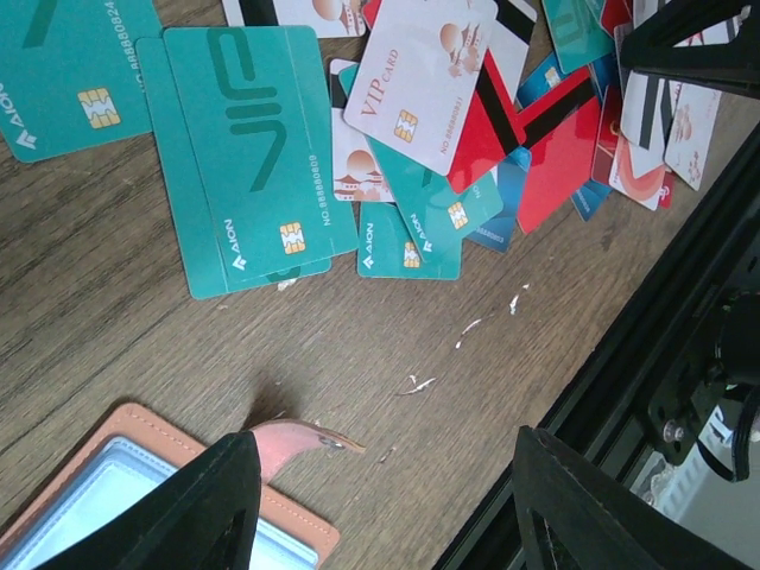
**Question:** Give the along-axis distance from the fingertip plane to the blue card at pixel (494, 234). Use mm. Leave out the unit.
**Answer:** 146

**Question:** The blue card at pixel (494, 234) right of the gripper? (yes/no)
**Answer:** yes

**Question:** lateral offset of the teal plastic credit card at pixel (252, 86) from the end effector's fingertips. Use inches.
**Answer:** left 1.9

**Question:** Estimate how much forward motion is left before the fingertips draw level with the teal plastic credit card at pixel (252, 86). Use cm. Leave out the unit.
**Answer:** 10.7

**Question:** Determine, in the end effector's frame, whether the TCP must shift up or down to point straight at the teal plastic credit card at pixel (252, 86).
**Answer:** up

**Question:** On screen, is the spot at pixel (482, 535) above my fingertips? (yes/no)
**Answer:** no

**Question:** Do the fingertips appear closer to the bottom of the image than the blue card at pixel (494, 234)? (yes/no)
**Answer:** yes

